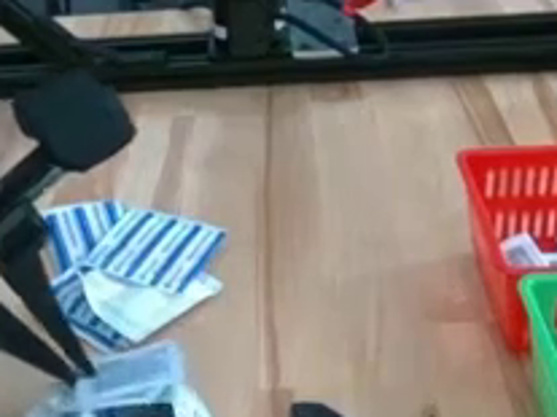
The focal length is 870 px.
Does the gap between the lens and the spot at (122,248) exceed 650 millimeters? Nope
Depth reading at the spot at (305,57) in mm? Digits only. 714
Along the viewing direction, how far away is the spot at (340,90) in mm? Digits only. 705
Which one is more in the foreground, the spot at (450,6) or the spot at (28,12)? spot at (28,12)
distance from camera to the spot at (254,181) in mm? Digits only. 585
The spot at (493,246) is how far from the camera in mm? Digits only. 431
